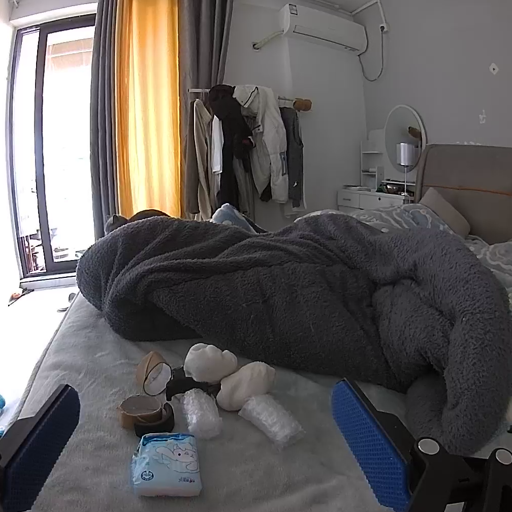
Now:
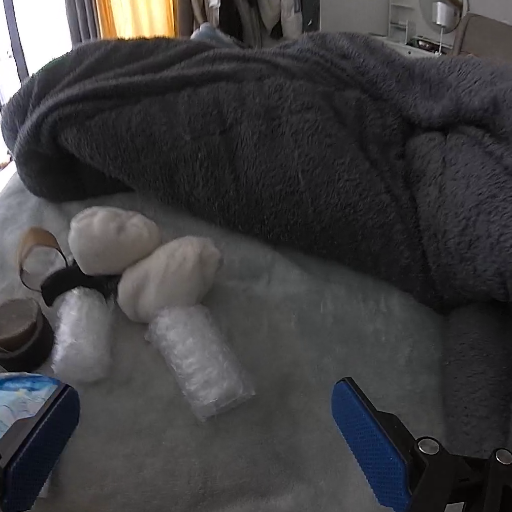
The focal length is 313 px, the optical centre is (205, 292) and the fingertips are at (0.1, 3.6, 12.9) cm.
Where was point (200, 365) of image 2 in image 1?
[278, 419]
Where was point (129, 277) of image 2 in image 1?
[227, 382]
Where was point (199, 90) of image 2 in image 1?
[247, 272]
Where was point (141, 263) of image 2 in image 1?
[233, 375]
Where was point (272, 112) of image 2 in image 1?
[292, 287]
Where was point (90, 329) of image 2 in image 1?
[210, 408]
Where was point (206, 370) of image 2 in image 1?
[281, 420]
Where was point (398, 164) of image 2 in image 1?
[368, 311]
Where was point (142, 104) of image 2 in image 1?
[212, 279]
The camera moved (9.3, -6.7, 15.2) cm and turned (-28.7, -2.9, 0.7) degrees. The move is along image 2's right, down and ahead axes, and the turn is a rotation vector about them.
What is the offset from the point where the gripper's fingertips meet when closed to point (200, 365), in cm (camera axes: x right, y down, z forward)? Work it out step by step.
In image 1: (278, 419)
Lens distortion: too large to triangulate
Depth ≈ 16.3 cm
Right of the camera = (x - centre x) · depth / focal length = (200 - 205) · 16.3 / 313 = -0.3 cm
Down from the camera = (y - centre y) · depth / focal length = (365 - 292) · 16.3 / 313 = 3.8 cm
From the fingertips = (right, down, depth) - fingertips = (-0.3, 3.8, 16.3) - (0.1, 3.6, 12.9) = (-0.4, 0.2, 3.4) cm
Would closing now pinch that exact spot? no
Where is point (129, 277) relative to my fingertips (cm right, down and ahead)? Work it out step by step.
In image 1: (227, 382)
Lens distortion: small
Corrected for the turn = (227, 382) rotated by (28.7, 2.9, -0.7) degrees = (243, 221)
Parallax in x = 243 - 129 = 114 px
Pixels from centre = 243 - 205 = 38 px
Depth = (focal length · move right - pixels from centre · move ahead) / parallax = (313 · 9.3 - 38 · 15.2) / 114 = (2910.9 - 577.6) / 114 = 2333.3 / 114 = 20.5 cm
Right of the camera = (x - centre x) · depth / focal length = (129 - 205) · 20.5 / 313 = -5.0 cm
Down from the camera = (y - centre y) · depth / focal length = (277 - 292) · 20.5 / 313 = -1.0 cm
From the fingertips = (right, down, depth) - fingertips = (-5.0, -1.0, 20.5) - (0.1, 3.6, 12.9) = (-5.1, -4.6, 7.6) cm
Would closing now pinch that exact spot? no
